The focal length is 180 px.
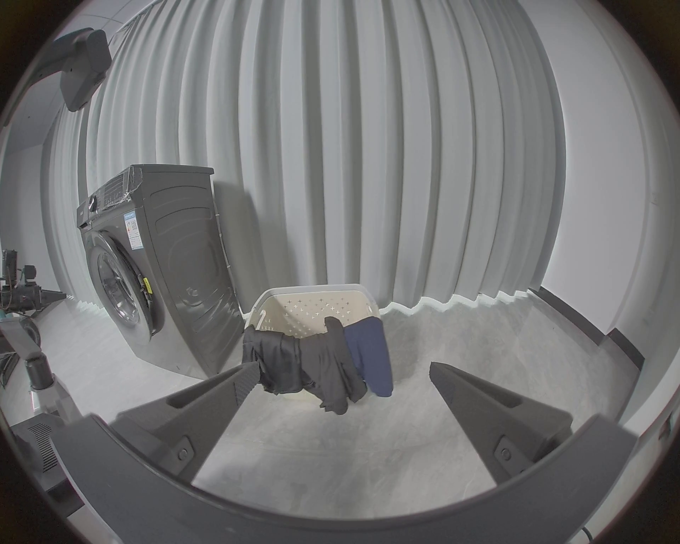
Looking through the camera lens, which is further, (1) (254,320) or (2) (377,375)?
(1) (254,320)

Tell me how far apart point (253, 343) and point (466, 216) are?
1.112 metres

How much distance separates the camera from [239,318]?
0.907 meters

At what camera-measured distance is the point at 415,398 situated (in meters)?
0.582

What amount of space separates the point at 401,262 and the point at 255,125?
103.2cm

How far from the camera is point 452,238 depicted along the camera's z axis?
933 millimetres

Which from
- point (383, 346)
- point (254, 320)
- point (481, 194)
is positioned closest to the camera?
point (383, 346)

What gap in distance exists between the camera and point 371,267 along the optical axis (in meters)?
1.002

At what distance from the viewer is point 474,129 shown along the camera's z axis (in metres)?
0.667

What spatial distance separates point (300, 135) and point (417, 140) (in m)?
0.552

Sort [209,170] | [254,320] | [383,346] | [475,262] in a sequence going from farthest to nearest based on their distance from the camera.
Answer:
[475,262] > [209,170] > [254,320] > [383,346]

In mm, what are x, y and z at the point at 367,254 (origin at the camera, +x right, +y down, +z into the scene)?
(150, -96, 989)

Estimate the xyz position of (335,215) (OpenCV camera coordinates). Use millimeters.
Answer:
(-22, -275, 876)

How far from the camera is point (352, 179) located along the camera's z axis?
80.7cm

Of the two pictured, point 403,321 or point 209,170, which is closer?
point 209,170

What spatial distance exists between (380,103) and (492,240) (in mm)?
969

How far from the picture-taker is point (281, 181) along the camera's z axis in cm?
85.6

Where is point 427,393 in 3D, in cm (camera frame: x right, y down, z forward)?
(33.8, 47.0, 59.2)

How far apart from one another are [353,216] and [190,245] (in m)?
0.724

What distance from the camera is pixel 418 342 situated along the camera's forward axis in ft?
2.780

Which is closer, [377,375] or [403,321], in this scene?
[377,375]

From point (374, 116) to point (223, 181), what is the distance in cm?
79.3

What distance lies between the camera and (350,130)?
70.4cm
